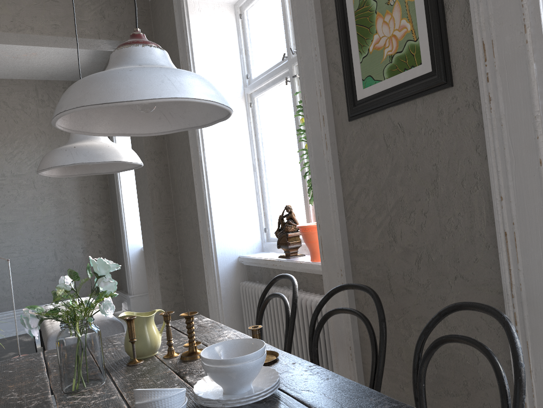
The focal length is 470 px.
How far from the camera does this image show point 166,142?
13.5 ft

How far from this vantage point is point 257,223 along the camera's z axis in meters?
3.51

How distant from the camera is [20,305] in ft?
20.0

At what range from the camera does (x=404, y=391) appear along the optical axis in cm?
179

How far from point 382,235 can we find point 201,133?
6.35 feet

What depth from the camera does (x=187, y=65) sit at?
11.1 feet

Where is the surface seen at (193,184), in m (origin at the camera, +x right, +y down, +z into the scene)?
(-0.75, -0.15, 3.61)

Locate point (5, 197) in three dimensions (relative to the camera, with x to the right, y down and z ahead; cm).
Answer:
(-372, -9, 610)

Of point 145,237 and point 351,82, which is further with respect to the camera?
point 145,237

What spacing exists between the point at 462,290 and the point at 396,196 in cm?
41

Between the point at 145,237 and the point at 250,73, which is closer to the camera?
the point at 250,73

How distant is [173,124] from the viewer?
3.97ft

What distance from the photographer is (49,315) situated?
4.69 ft

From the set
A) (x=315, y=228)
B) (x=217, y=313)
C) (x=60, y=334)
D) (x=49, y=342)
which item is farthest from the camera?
(x=49, y=342)

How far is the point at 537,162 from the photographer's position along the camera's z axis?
122 cm

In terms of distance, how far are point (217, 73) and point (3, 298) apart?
462 cm

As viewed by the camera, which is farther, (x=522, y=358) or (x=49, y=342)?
(x=49, y=342)

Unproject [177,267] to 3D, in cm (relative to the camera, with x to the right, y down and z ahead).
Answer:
(-100, 55, 411)

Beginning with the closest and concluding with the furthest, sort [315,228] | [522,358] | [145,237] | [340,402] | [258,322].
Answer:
[522,358] < [340,402] < [258,322] < [315,228] < [145,237]

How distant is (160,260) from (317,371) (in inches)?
114

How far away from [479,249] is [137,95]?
42.7 inches

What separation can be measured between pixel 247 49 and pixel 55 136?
4154mm

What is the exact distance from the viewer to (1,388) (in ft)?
5.24
